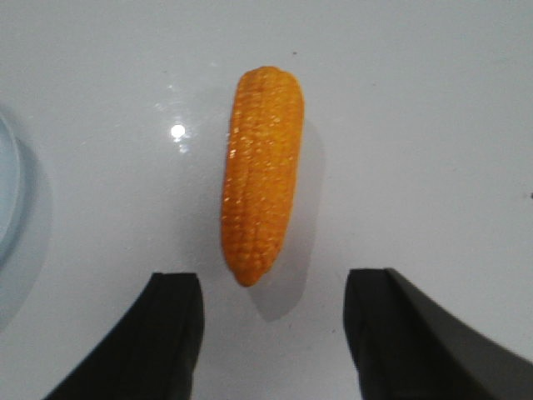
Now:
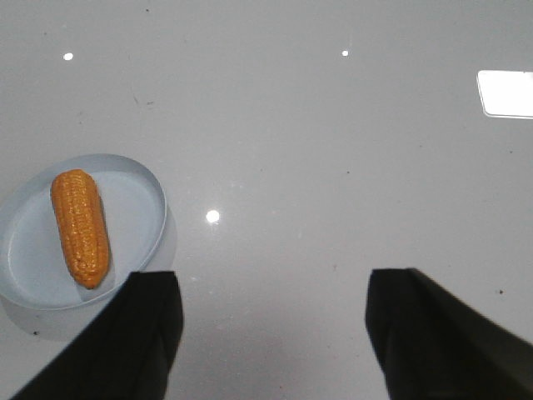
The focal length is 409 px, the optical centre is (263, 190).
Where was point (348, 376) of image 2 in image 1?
[322, 357]
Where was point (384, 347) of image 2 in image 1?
on the gripper
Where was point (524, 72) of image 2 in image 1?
out of view
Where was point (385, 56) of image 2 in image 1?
out of view
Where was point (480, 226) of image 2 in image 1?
[487, 99]
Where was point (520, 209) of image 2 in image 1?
out of view
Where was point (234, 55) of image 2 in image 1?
out of view
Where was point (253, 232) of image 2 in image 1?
[160, 169]
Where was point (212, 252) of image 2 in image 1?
[104, 210]
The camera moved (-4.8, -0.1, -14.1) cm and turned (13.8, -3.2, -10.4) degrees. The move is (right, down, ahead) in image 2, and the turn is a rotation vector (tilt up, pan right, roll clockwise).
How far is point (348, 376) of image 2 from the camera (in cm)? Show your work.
In image 1: (322, 357)
Lens distortion: small
With the camera's turn undone = (322, 357) rotated by (-13.8, 3.2, 10.4) degrees = (310, 501)
Parallax in y = 501 - 376 = 125 px
Pixels from centre = 501 - 190 = 311 px
Depth = (focal length × move down - pixels from centre × move ahead) / parallax = (409 × (-0.1) - 311 × (-14.1)) / 125 = (-40.9 - (-4385.1)) / 125 = 4344.2 / 125 = 34.8 cm
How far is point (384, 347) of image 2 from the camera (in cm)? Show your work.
In image 1: it moves with the camera, so can't triangulate
Estimated depth ≈ 9.8 cm
